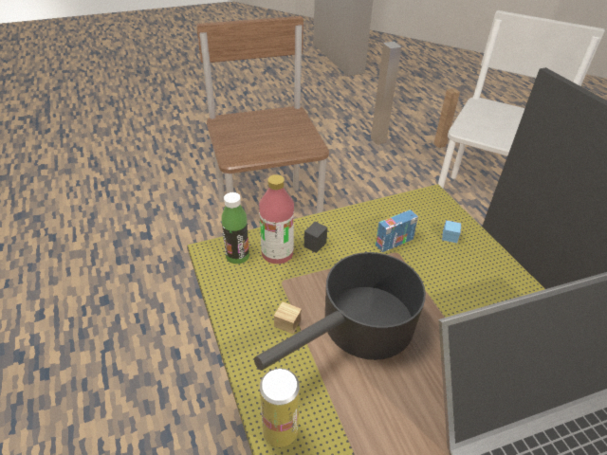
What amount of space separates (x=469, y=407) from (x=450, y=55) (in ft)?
12.050

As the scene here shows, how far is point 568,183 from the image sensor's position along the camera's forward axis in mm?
1100

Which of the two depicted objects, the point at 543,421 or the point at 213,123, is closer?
the point at 543,421

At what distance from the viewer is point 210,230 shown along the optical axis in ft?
7.220

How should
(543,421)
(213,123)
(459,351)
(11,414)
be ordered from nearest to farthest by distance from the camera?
(459,351) → (543,421) → (11,414) → (213,123)

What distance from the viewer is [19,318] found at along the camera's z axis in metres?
1.808

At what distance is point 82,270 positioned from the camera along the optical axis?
6.551 feet

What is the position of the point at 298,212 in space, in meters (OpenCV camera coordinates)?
(-0.025, -0.071, 2.313)

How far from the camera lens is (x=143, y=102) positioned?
10.210 feet

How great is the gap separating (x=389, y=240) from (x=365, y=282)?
0.124m

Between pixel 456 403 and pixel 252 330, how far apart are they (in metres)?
0.364

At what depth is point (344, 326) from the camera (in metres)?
0.786

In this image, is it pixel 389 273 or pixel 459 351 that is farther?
pixel 389 273

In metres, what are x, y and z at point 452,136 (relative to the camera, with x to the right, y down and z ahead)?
(0.628, -0.385, 2.003)

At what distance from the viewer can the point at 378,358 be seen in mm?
817

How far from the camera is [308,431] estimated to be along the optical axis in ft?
2.370

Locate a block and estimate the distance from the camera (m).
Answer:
(315, 237), 0.983 m

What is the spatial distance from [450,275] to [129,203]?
1.799m
